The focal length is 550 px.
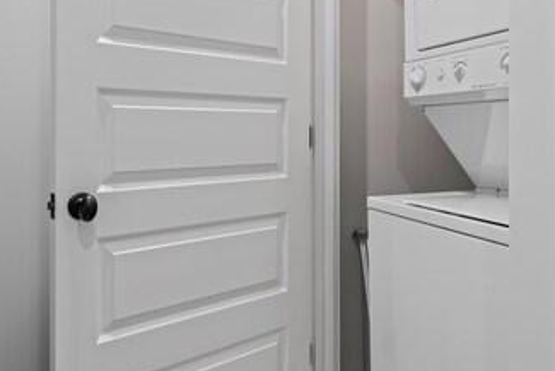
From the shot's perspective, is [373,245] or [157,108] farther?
[373,245]

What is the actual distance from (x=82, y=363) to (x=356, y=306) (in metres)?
1.23

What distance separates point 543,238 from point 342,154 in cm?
128

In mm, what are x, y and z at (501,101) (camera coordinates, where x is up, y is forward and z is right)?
(233, 1558, 598)

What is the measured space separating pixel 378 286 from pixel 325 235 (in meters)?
0.26

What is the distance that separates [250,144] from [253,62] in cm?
24

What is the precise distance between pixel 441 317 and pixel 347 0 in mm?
1261

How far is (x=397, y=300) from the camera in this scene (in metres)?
1.63

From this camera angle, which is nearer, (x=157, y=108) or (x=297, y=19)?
(x=157, y=108)

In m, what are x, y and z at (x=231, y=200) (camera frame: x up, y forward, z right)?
(-0.04, 1.57, -0.14)

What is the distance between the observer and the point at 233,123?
5.08ft

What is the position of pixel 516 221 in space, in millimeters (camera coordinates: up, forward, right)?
(-55, 985, 393)

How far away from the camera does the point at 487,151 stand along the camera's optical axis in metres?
1.67

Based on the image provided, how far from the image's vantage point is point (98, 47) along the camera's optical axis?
124 centimetres

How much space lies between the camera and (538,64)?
899mm

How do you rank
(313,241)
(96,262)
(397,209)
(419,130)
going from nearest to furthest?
(96,262), (397,209), (313,241), (419,130)

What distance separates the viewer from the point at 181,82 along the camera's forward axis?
1.40 meters

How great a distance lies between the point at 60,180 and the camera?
1.21m

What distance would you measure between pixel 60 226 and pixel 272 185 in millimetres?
679

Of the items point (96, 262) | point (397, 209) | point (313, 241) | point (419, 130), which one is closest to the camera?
point (96, 262)

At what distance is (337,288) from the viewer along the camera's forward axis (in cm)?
196

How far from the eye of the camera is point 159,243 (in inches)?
55.4

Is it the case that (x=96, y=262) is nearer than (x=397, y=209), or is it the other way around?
(x=96, y=262)
